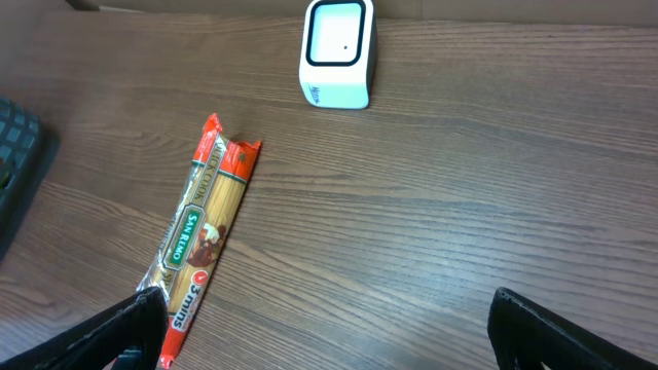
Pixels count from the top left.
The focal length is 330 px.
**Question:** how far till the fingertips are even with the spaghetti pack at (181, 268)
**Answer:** 24.8 centimeters

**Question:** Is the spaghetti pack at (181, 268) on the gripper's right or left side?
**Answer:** Left

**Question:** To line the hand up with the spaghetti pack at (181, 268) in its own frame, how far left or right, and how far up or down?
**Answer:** Left: 17.6 centimeters and down: 18.8 centimeters

